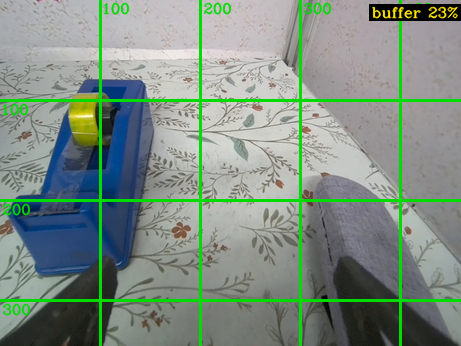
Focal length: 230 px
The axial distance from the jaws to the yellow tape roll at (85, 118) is 97 mm.
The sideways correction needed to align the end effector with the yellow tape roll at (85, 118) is 108 mm left.
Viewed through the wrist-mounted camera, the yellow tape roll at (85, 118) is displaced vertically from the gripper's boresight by 26 mm up.
